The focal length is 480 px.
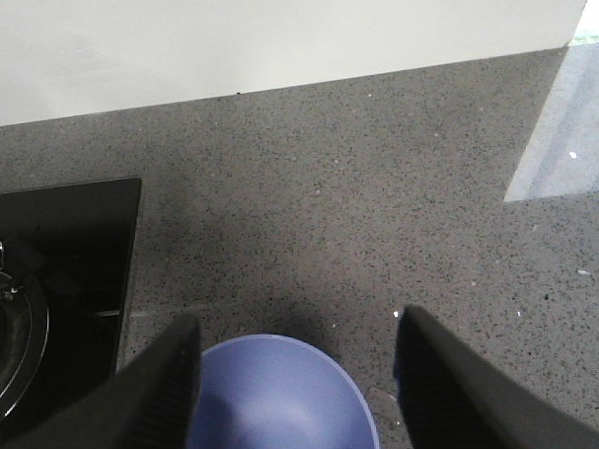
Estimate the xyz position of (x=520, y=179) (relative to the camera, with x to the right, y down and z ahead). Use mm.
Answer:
(205, -42, 448)

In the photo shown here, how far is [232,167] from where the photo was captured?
500 mm

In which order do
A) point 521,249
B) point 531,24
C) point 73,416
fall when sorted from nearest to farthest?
point 73,416
point 521,249
point 531,24

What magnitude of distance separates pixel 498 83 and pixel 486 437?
510mm

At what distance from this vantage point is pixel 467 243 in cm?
42.2

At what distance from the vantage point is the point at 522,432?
2.60 inches

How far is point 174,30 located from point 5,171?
247 mm

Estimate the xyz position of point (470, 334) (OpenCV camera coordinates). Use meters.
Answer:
(0.134, 0.086, 0.382)

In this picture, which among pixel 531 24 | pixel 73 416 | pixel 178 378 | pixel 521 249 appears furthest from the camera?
pixel 531 24

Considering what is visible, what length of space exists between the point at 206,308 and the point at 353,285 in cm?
12.9

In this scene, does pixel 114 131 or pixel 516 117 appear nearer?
pixel 516 117

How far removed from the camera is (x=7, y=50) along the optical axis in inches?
19.14

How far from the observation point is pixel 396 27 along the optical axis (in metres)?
0.497

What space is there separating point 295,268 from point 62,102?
340mm

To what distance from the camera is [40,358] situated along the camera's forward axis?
1.339 ft

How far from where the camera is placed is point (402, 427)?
355 millimetres

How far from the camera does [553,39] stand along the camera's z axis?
0.520 meters

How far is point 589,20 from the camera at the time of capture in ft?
1.676

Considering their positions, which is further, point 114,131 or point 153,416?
point 114,131

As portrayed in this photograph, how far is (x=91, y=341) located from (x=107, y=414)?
1.253ft

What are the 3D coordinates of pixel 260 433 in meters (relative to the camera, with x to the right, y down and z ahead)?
(-0.029, 0.152, 0.358)

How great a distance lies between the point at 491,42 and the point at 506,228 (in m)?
0.226
